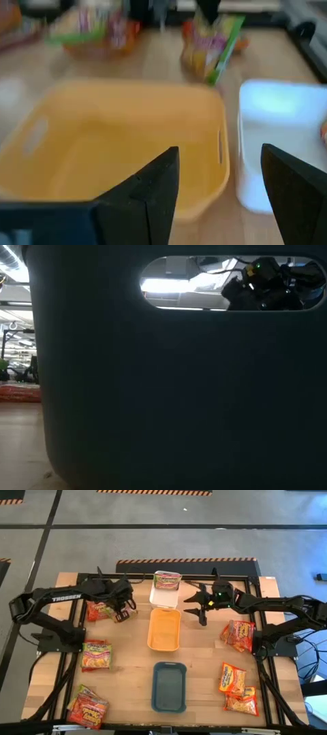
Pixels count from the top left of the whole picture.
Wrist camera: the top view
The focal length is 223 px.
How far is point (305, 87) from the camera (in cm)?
29.3
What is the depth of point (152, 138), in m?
0.309
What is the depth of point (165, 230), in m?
0.081
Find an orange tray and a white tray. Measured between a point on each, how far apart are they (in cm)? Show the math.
Orange tray: pixel (108, 136), depth ≈ 30.9 cm
White tray: pixel (285, 116), depth ≈ 33.1 cm
Difference in the image plane ≈ 25.7 cm
Depth difference = 33.1 - 30.9 = 2.2 cm
Distance = sqrt(difference in the image plane^2 + depth difference^2) = sqrt(25.7^2 + 2.2^2) = 25.8 cm
